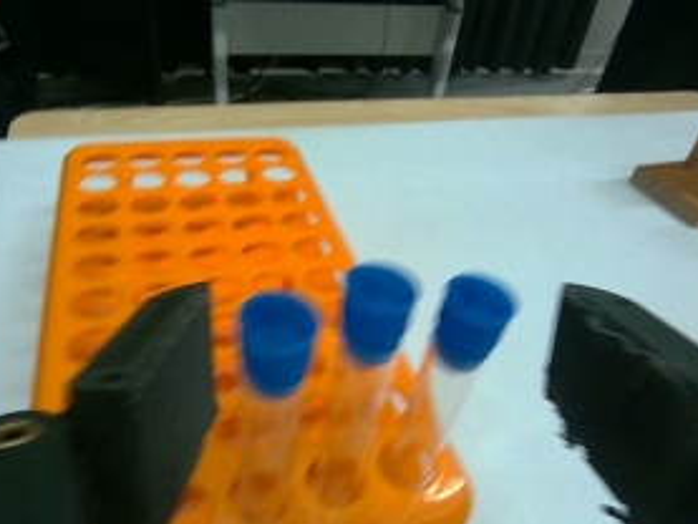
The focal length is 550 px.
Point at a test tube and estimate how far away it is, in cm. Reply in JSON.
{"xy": [278, 323], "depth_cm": 10.9}
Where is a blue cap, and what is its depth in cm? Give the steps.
Location: (480, 308)
Edges: (444, 361), (492, 281)
Size in pixels = √((492 − 444)² + (361 − 281)²) = 93 px
Actual size ≈ 2.2 cm
Depth = focal length × actual size / size in pixels = 550 × 2.2 / 93 = 13.0 cm
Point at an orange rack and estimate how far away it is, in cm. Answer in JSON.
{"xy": [197, 210], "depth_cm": 27.3}
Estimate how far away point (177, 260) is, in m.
0.23
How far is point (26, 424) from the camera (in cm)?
6.7
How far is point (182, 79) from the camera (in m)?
2.08
